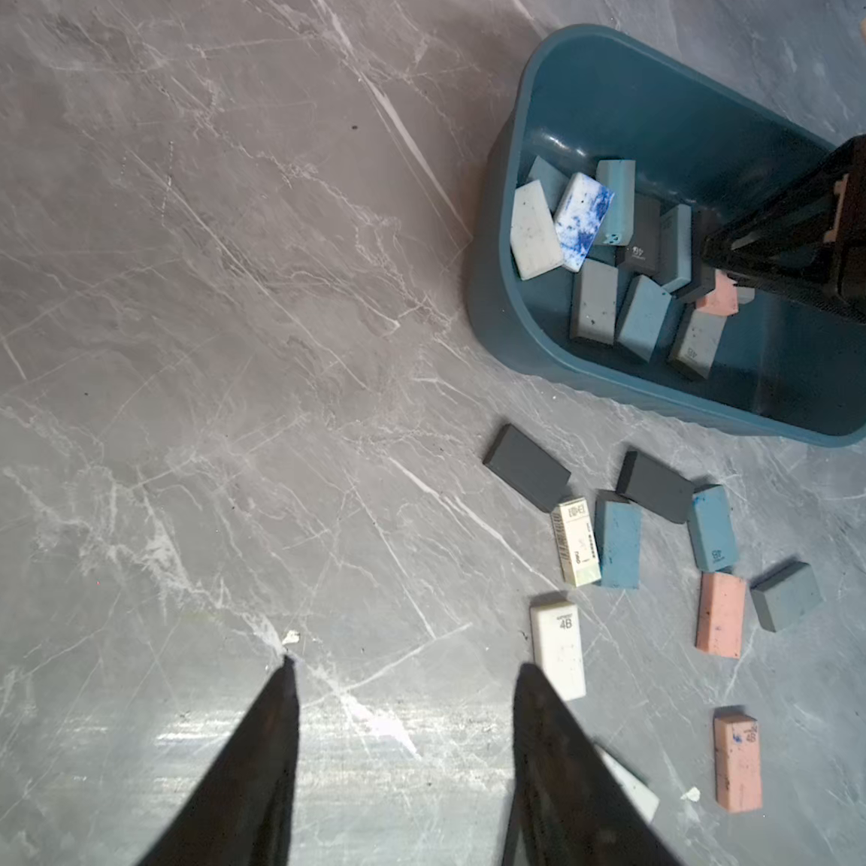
I need the distance from the fingertips to the dark teal storage box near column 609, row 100. Use inches. Round it. ~12in.
Please say if the grey rectangular eraser near column 784, row 594 is on the left or right of the tool. Right.
Does the dark grey eraser near column 519, row 460 lie on the left-hand or right-hand side of the gripper? Right.
I want to know the distance between the gripper fingertips and the white eraser near column 554, row 619. Use inches. Round it. ~8in.
How far is it, along the gripper's heading, from the fingertips to the grey rectangular eraser near column 784, row 594 in inches? Round it. ~7in.
How far into the scene is the dark grey eraser near column 519, row 460, counting from the camera in inches? Round it. ~11in.
